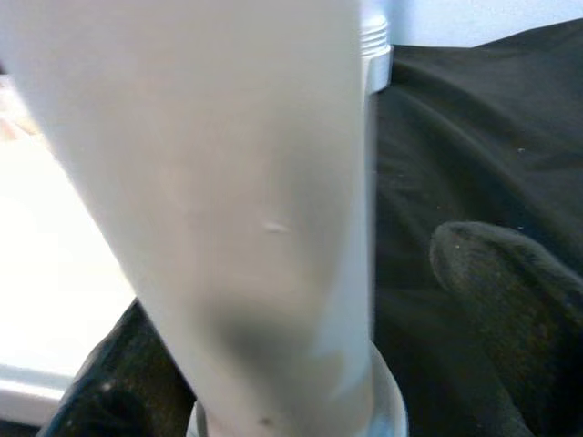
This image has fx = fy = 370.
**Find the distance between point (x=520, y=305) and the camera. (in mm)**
The depth is 65 mm.

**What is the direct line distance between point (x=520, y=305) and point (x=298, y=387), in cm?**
Best guess: 4.2 cm.

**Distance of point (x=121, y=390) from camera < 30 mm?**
No.

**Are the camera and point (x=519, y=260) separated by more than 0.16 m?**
No.

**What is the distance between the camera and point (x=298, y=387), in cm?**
It's roughly 5.9 cm from the lens.

